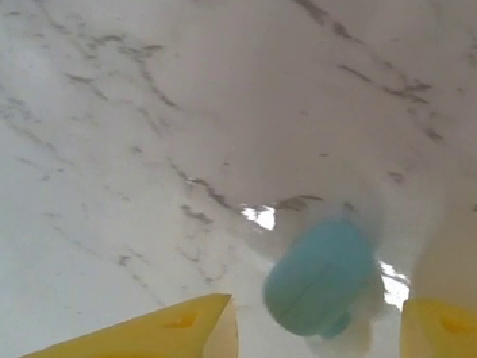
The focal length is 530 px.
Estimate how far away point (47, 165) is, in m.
0.115
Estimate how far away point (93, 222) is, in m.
0.115
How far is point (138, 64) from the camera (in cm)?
9.8
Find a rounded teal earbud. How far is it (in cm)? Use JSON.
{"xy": [311, 288], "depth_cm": 9.0}
